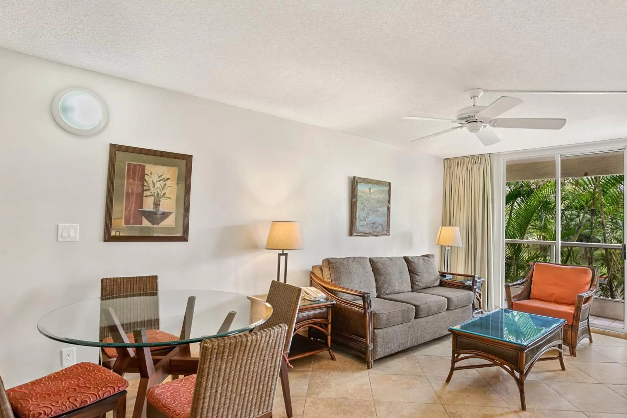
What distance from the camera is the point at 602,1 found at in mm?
1791

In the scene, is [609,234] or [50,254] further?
[609,234]

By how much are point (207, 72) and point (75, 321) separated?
1.89m

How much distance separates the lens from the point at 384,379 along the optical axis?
3.07 metres

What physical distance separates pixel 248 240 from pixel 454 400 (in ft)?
7.34

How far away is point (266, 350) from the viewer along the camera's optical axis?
1.56 m

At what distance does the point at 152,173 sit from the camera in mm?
3139

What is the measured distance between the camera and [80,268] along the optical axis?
9.21 feet

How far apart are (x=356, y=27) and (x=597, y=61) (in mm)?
1619

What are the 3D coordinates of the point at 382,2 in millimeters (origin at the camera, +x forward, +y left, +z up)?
(1888, -347, 1041)

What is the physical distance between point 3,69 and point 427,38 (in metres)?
2.77

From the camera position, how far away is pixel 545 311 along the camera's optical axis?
388 centimetres

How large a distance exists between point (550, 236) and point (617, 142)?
1.39m

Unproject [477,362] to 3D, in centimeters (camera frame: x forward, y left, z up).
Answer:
(344, -153, -143)

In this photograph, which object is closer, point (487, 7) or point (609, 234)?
point (487, 7)

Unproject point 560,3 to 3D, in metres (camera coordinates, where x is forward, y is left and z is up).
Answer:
(1.82, -1.22, 1.01)

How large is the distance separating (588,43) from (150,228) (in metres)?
3.32

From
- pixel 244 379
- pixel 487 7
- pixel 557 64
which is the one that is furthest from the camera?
pixel 557 64

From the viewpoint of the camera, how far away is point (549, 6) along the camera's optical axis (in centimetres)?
185

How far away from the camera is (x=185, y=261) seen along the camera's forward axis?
330cm

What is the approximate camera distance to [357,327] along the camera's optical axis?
344 cm

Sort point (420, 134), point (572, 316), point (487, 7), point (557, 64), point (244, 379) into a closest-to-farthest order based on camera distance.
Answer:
point (244, 379)
point (487, 7)
point (557, 64)
point (572, 316)
point (420, 134)

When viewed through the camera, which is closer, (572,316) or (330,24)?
(330,24)
